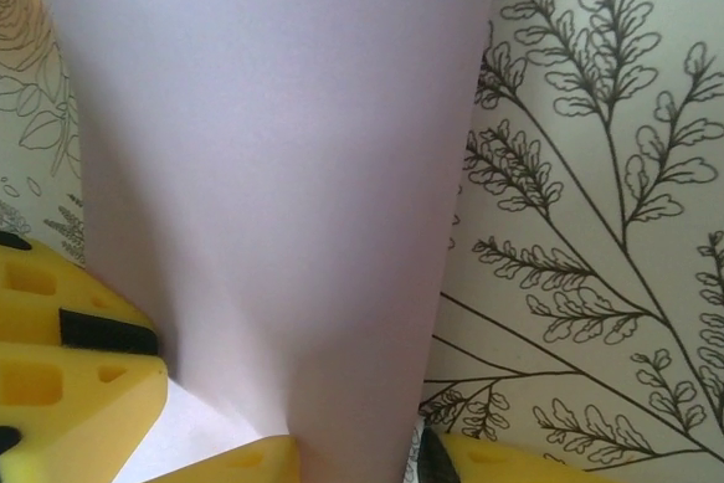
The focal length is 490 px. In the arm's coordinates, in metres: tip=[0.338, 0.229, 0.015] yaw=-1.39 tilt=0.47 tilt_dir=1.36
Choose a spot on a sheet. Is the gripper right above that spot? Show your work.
Sheet: at (268, 196)
Going straight down, the gripper lands at: (368, 451)
Offset right in the picture ~ -0.019 m
Offset up in the picture ~ 0.049 m
Picture right, in the arm's axes = (cos(yaw), sin(yaw)) = (cos(-1.39), sin(-1.39)) = (0.180, -0.984)
Picture up, in the arm's axes = (-sin(yaw), cos(yaw)) = (0.984, 0.180)
Move = offset right * picture right + offset up * picture up = -0.019 * (0.180, -0.984) + 0.049 * (0.984, 0.180) = (0.045, 0.028) m
Target = tip + move = (0.338, 0.229) + (0.045, 0.028) = (0.383, 0.257) m
Distance to move = sqrt(0.045**2 + 0.028**2) = 0.053 m
Lined up (within 0.02 m)? 0.053 >= 0.02, so no
